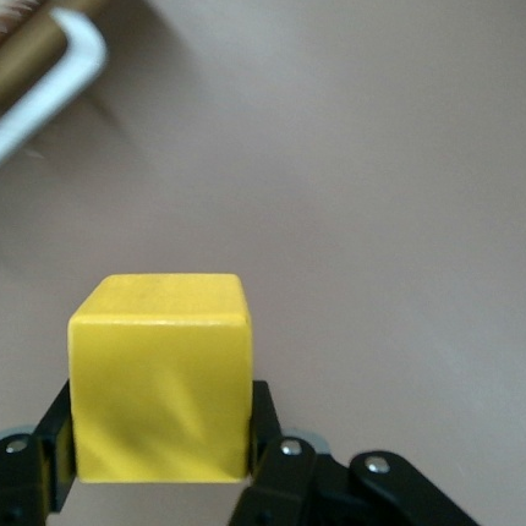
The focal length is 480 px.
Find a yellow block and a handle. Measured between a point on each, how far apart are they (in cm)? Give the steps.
Yellow block: at (159, 372), depth ≈ 13.2 cm
Handle: at (4, 122), depth ≈ 29.3 cm
Difference across the image ≈ 15.5 cm
Depth difference = 29.3 − 13.2 = 16.1 cm
Distance = √(difference across the image² + depth difference²) = √(15.5² + 16.1²) = 22.3 cm
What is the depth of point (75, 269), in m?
0.452
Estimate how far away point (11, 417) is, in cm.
47.3
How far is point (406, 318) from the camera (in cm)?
45.0
